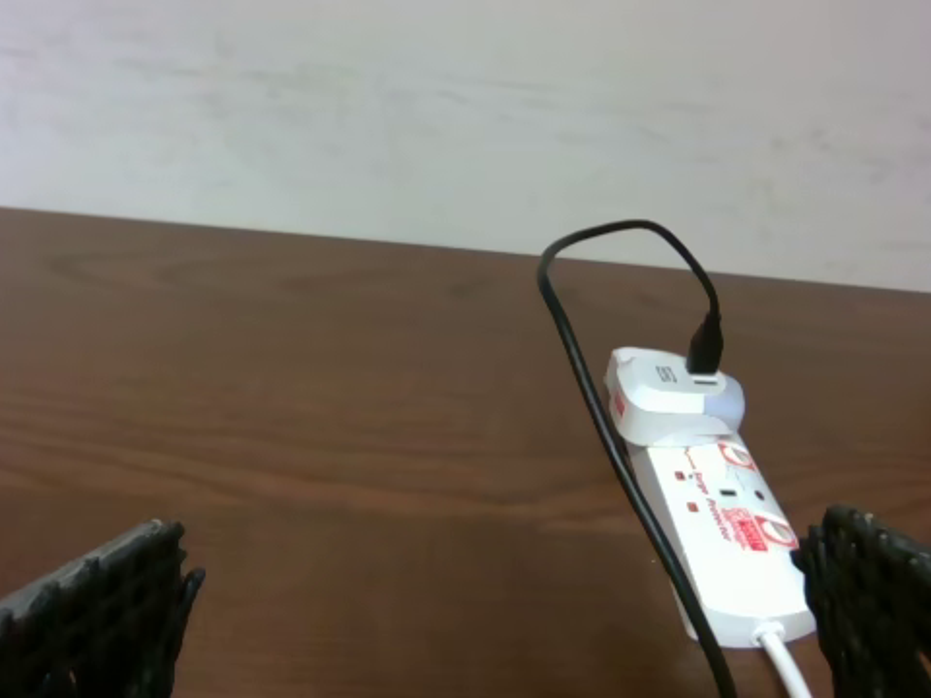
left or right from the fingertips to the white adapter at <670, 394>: right
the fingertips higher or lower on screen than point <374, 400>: lower
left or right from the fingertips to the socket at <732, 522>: right
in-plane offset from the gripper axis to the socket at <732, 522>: right 123 mm / down 135 mm
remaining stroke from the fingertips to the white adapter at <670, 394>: 231 mm
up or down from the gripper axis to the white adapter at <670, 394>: down
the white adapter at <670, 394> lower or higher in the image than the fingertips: higher
